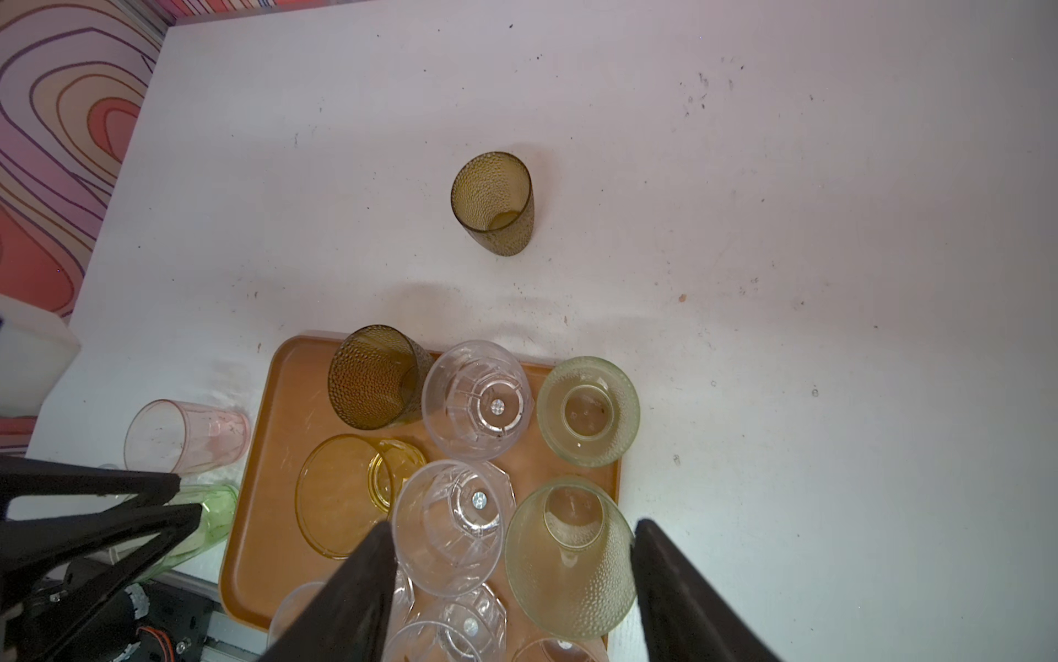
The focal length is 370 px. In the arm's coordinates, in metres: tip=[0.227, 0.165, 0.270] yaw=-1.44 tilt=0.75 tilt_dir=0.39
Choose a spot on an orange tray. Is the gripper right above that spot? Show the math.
Orange tray: at (269, 559)
Going straight down, the gripper lands at: (567, 463)
Offset right in the picture ≈ -0.305 m
Offset up in the picture ≈ -0.092 m
Picture right, in the arm's axes = (cos(yaw), sin(yaw)) = (cos(-1.44), sin(-1.44)) = (0.130, -0.991)
Picture up, in the arm's axes = (-sin(yaw), cos(yaw)) = (0.991, 0.130)
Move = offset right · picture right + offset up · picture up = -0.305 · (0.130, -0.991) + (-0.092) · (0.991, 0.130) = (-0.131, 0.290) m
Target = tip + move = (0.227, 0.165) + (-0.131, 0.290) = (0.096, 0.455) m
Length of the move = √((-0.131)² + 0.290²) = 0.318 m
Lined up (within 0.02 m)? 0.318 ≥ 0.02, so no
